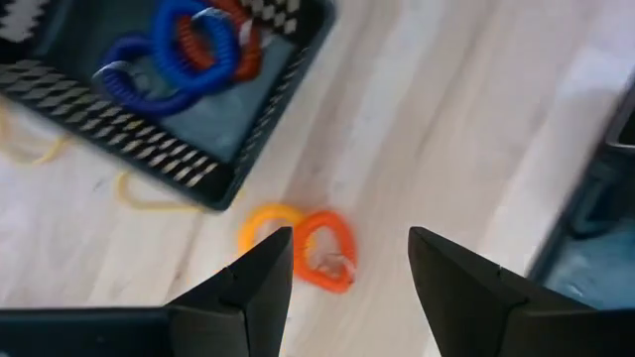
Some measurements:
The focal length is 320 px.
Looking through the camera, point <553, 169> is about 21.8 centimeters away.
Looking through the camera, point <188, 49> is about 18.0 centimeters away.
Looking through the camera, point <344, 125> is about 20.4 centimeters away.
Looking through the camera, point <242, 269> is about 7.4 centimeters away.
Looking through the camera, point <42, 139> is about 19.3 centimeters away.
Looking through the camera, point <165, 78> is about 18.7 centimeters away.
